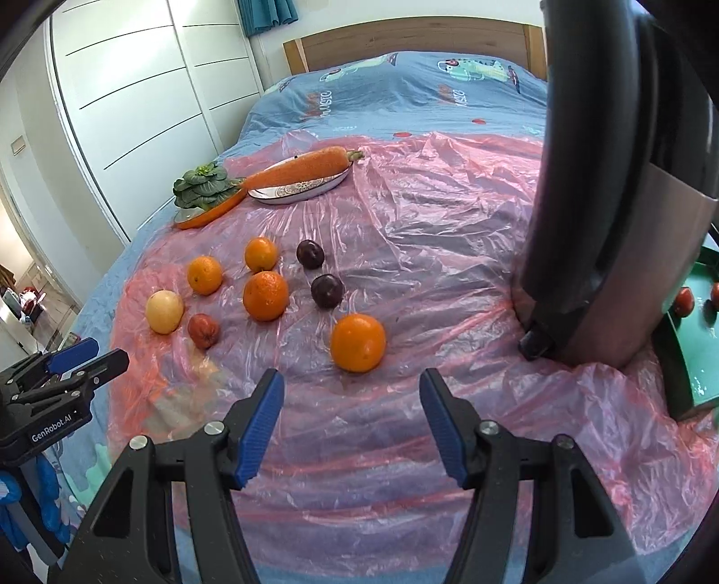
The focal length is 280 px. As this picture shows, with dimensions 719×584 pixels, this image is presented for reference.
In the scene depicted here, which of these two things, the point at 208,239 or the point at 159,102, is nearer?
the point at 208,239

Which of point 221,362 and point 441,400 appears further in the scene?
point 221,362

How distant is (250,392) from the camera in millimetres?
191

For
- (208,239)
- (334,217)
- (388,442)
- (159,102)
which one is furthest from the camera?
(159,102)

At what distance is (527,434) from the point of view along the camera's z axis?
123mm

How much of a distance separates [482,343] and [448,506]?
11.0cm

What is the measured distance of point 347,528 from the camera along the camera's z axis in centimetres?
11.8

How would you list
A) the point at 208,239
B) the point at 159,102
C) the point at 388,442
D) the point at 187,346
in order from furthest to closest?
1. the point at 159,102
2. the point at 208,239
3. the point at 187,346
4. the point at 388,442

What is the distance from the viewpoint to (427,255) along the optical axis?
239 millimetres

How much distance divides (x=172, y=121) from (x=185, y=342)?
3.986ft

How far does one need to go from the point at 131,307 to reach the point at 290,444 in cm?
30.6

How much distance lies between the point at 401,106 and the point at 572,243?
3.160ft

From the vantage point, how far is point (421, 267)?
0.764 ft

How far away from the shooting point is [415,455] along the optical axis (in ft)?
0.457

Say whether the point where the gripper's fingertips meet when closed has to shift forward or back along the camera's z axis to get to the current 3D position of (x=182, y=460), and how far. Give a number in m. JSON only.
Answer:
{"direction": "back", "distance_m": 0.067}

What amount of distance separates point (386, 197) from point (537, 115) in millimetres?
873

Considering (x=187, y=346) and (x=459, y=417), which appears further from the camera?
(x=187, y=346)

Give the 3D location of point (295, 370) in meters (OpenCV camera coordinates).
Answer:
(-0.041, 0.051, 0.198)

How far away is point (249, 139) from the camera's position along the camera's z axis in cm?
91.0

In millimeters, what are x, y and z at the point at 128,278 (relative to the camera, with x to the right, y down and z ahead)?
(-399, -41, 376)

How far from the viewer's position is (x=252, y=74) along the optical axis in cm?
126.8

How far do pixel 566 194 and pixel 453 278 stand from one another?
0.158 meters

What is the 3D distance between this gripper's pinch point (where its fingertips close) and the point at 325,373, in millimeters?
68

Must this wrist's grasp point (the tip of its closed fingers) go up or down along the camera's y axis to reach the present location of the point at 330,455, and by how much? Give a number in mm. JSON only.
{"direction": "down", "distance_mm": 57}

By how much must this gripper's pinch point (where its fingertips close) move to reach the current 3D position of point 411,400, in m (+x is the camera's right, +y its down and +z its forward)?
(0.036, 0.024, 0.032)

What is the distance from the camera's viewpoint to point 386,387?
0.568ft

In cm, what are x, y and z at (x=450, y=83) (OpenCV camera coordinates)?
(38.6, -84.7, 77.1)
